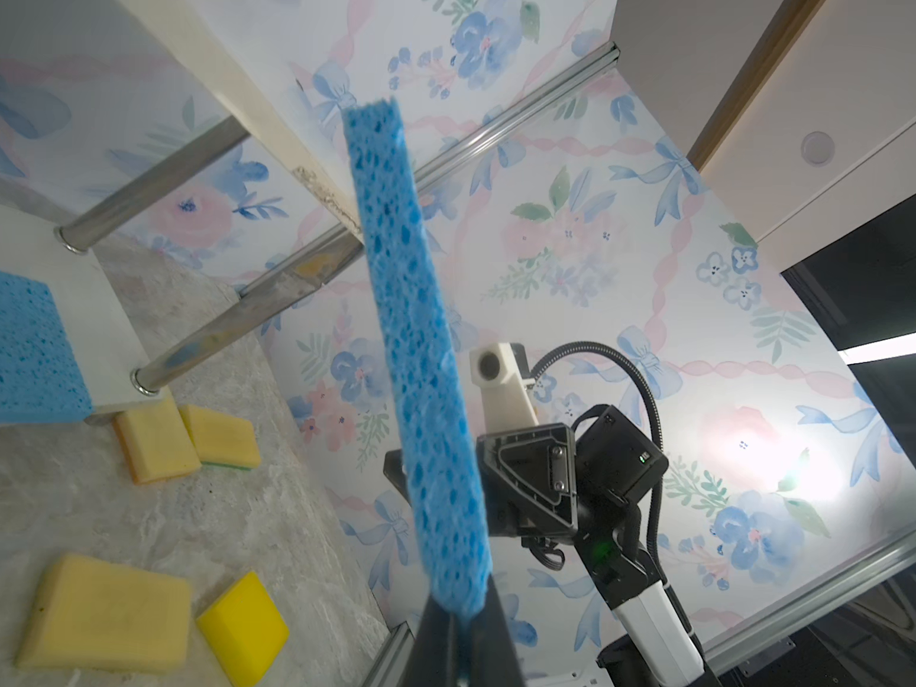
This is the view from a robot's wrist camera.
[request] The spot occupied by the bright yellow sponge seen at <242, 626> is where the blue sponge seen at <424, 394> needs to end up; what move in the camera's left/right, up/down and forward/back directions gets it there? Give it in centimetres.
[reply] 21.9 to the left, 25.2 down and 33.6 forward
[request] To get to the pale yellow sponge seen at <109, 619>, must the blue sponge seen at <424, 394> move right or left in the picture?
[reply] left
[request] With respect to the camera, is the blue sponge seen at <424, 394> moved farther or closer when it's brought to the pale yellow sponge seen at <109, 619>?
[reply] farther
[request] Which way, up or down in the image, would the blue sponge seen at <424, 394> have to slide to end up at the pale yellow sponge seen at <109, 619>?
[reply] down
